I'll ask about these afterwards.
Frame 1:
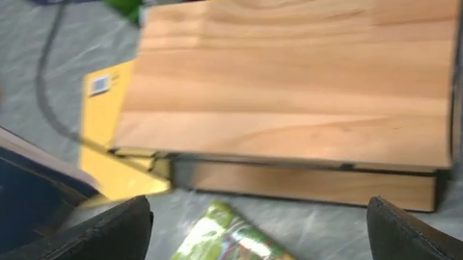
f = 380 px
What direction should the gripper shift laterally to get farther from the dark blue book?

Right

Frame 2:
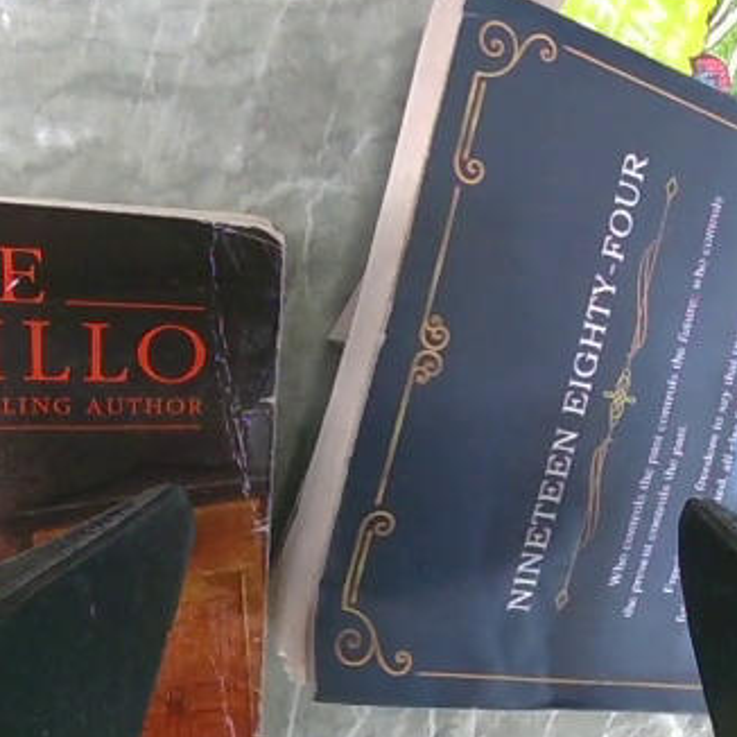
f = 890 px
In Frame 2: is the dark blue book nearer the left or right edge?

Right

